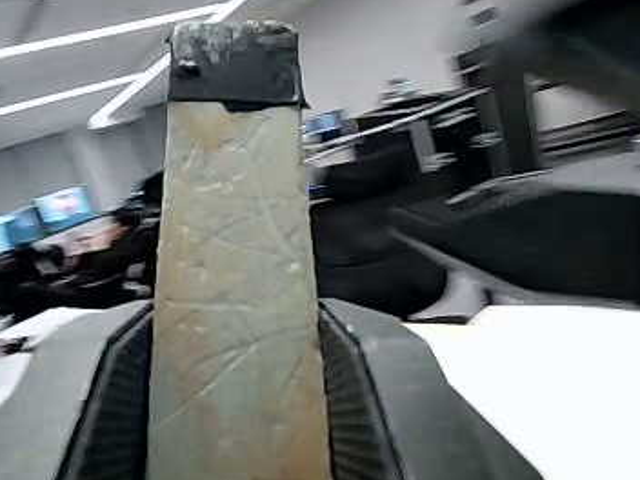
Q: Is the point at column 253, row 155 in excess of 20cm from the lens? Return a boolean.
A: false
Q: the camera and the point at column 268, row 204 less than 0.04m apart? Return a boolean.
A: false
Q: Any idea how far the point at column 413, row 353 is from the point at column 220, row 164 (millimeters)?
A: My estimate is 47mm.
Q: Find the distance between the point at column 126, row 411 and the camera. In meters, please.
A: Maybe 0.069m.
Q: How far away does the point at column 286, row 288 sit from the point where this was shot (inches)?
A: The camera is 3.5in from the point at column 286, row 288.
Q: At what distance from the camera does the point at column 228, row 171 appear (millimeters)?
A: 96mm or so.
